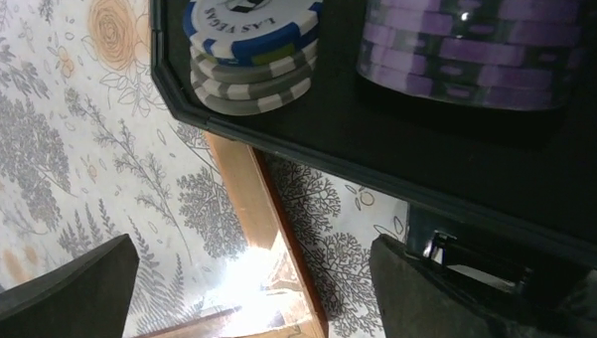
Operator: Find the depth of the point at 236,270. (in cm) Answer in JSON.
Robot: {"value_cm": 21.6}
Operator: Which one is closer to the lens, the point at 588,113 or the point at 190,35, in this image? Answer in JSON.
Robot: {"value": "point at 588,113"}
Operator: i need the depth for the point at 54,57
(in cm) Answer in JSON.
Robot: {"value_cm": 24.8}
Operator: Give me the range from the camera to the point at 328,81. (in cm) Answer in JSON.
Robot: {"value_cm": 10.4}
